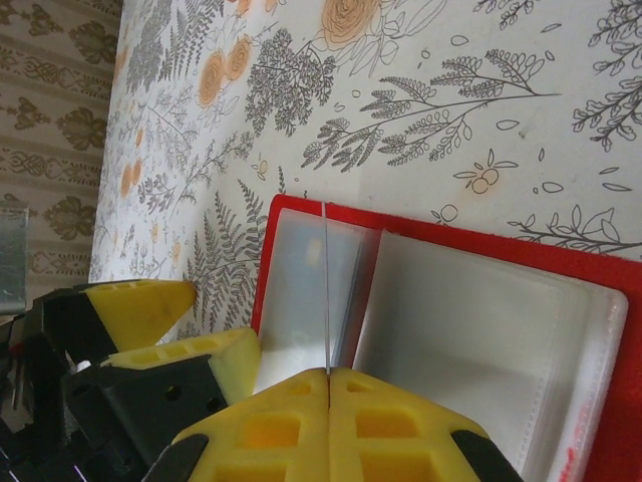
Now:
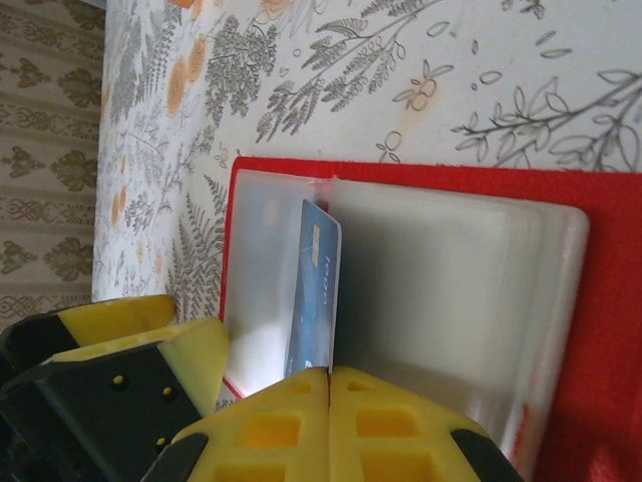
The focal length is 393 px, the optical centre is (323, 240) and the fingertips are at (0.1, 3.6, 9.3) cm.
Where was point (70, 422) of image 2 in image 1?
[127, 428]
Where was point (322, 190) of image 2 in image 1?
[371, 240]
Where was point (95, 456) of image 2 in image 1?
[144, 454]
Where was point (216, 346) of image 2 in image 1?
[252, 358]
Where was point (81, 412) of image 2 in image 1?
[137, 420]
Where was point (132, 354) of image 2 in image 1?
[186, 367]
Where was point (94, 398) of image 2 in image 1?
[149, 408]
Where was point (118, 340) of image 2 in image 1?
[166, 347]
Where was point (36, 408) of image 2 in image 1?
[98, 413]
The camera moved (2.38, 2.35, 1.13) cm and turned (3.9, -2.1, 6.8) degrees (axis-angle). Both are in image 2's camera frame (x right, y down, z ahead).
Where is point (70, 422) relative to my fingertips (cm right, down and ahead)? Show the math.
Same point in image 1: (127, 428)
Lens distortion: small
With the camera's turn undone = (127, 428) rotated by (-3.9, 2.1, -6.8) degrees = (163, 480)
Disparity in x = 163 − 70 = 93 px
Pixels from centre = 163 − 323 = -160 px
Depth = (focal length × move right − pixels from centre × move ahead) ÷ disparity = (393 × 2.38 − (-160) × 1.13) ÷ 93 = (935.34 − (-180.8)) ÷ 93 = 1116.14 ÷ 93 = 12.0 cm
Right of the camera ≈ -7.9 cm
Down from the camera ≈ 5.6 cm
Offset = (right, down, depth) − fingertips = (-7.9, 5.6, 12.0) − (0.1, 3.6, 9.3) = (-8.0, 2.0, 2.7) cm
Would closing now pinch that exact spot? no
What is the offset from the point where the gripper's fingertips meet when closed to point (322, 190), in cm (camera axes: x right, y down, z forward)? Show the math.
Same point in image 1: (371, 240)
Lens distortion: small
With the camera's turn undone = (371, 240) rotated by (-3.9, 2.1, -6.8) degrees = (387, 260)
Disparity in y = 260 − 190 = 70 px
Pixels from centre = 260 − 240 = 20 px
Depth = (focal length × move down − pixels from centre × move ahead) ÷ disparity = (393 × 2.35 − 20 × 1.13) ÷ 70 = (923.55 − 22.6) ÷ 70 = 900.95 ÷ 70 = 12.9 cm
Right of the camera = (x − centre x) × depth ÷ focal length = (322 − 323) × 12.9 ÷ 393 = 0.0 cm
Down from the camera = (y − centre y) × depth ÷ focal length = (190 − 240) × 12.9 ÷ 393 = -1.6 cm
Offset = (right, down, depth) − fingertips = (0.0, -1.6, 12.9) − (0.1, 3.6, 9.3) = (-0.1, -5.2, 3.6) cm
Would closing now pinch that exact spot? no
